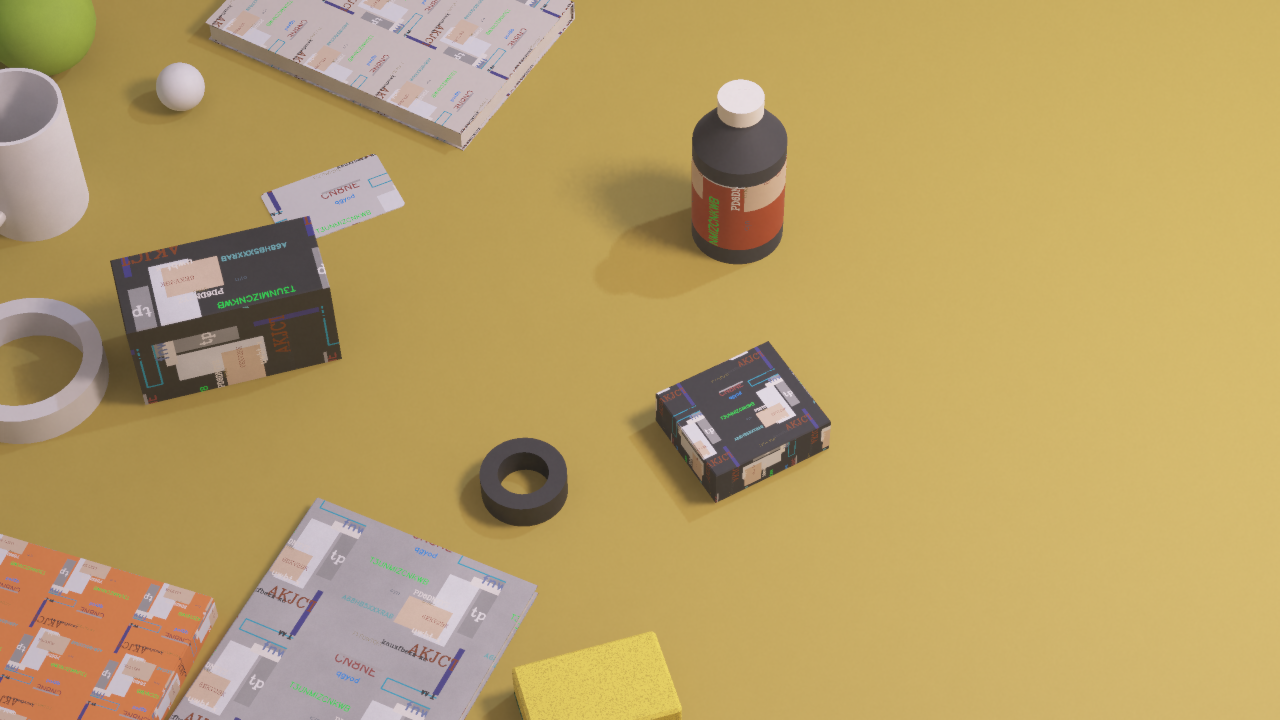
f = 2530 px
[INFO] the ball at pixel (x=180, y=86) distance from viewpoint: 1.77 m
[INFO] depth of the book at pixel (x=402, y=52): 1.80 m
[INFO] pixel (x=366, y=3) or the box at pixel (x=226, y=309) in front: the box at pixel (x=226, y=309)
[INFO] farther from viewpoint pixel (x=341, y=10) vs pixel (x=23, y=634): pixel (x=341, y=10)
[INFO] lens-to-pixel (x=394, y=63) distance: 1.79 m
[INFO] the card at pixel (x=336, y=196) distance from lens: 1.74 m
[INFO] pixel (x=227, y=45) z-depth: 1.83 m
